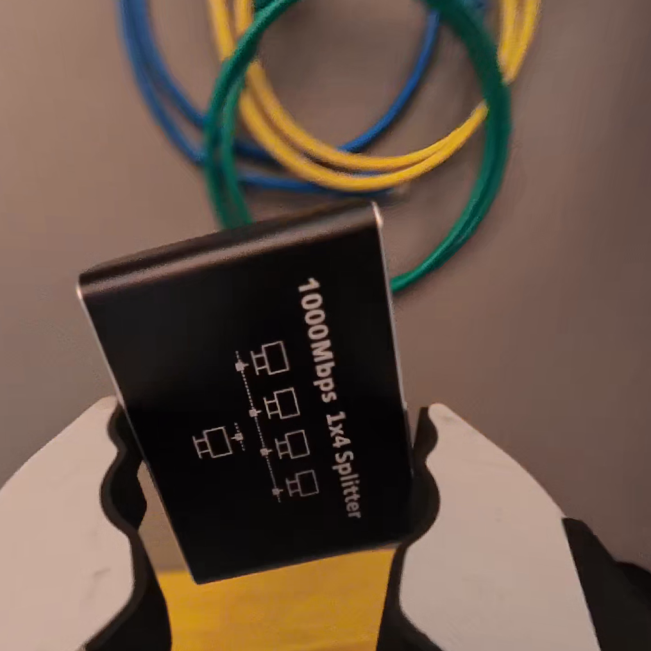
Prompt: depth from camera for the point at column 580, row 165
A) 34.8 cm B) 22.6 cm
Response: A

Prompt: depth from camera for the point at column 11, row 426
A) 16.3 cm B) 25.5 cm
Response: B

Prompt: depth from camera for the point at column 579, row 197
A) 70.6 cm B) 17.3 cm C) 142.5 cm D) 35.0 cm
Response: D

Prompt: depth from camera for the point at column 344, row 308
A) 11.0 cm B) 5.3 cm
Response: A

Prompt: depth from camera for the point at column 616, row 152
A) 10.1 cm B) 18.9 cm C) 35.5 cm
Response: C

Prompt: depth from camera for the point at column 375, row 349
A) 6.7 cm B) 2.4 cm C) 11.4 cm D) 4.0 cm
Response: C

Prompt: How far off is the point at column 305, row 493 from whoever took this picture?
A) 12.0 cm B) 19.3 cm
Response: A

